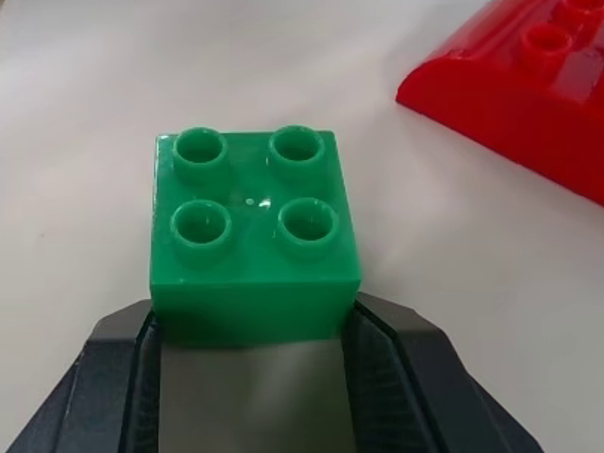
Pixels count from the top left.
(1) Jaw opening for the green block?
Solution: ~0.029 m.
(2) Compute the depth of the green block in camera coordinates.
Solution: ~0.084 m.
